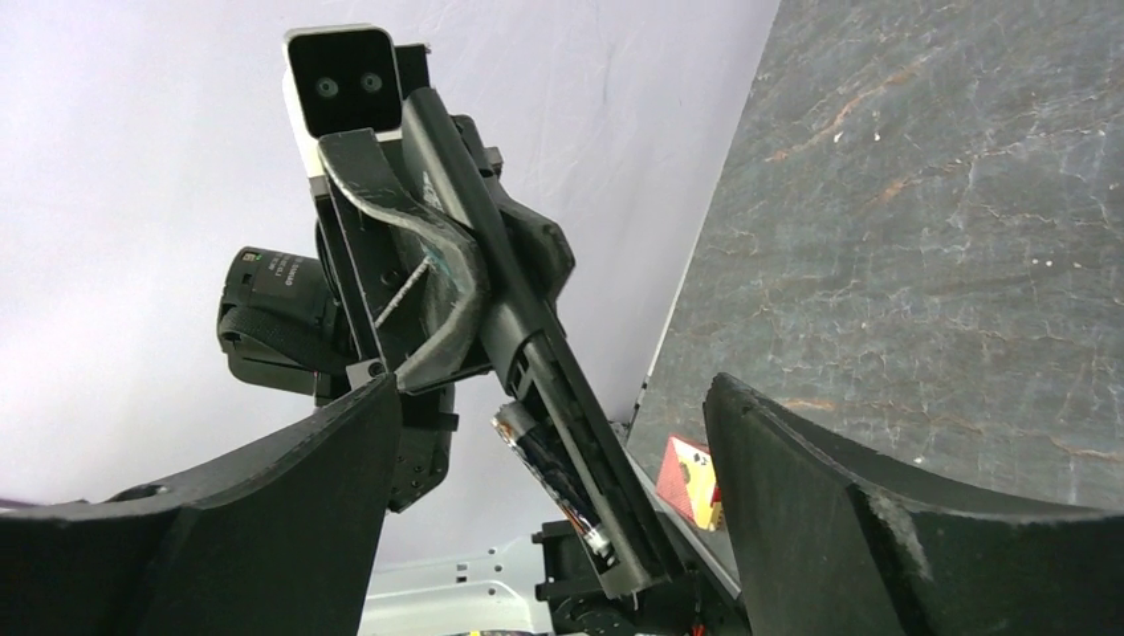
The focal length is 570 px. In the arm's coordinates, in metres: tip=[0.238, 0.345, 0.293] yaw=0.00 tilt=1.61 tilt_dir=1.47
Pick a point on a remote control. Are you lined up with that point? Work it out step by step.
Remote control: at (590, 424)
Spot straight below the gripper: (553, 384)
Error right in the image ≈ 0.011 m
Error up in the image ≈ -0.019 m
Image right, in the arm's axes = (cos(yaw), sin(yaw)) = (cos(0.00), sin(0.00)) = (1.000, 0.000)
Image up, in the arm's axes = (-sin(yaw), cos(yaw)) = (0.000, 1.000)
Move = error right × image right + error up × image up = 0.011 × (1.000, 0.000) + (-0.019) × (0.000, 1.000) = (0.011, -0.019) m
Target = tip + move = (0.238, 0.345) + (0.011, -0.019) = (0.249, 0.326) m
Distance to move = √(0.011² + (-0.019)²) = 0.022 m
Lined up (within 0.02 m)? 0.022 ≥ 0.02, so no
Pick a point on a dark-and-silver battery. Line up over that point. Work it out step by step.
Dark-and-silver battery: at (546, 475)
Spot straight below the gripper: (553, 384)
Error right in the image ≈ -0.009 m
Error up in the image ≈ -0.022 m
Image right, in the arm's axes = (cos(yaw), sin(yaw)) = (cos(0.00), sin(0.00)) = (1.000, 0.000)
Image up, in the arm's axes = (-sin(yaw), cos(yaw)) = (0.000, 1.000)
Move = error right × image right + error up × image up = -0.009 × (1.000, 0.000) + (-0.022) × (0.000, 1.000) = (-0.009, -0.022) m
Target = tip + move = (0.238, 0.345) + (-0.009, -0.022) = (0.229, 0.323) m
Distance to move = √((-0.009)² + (-0.022)²) = 0.024 m
Lined up before the move (within 0.02 m)? 0.024 ≥ 0.02, so no
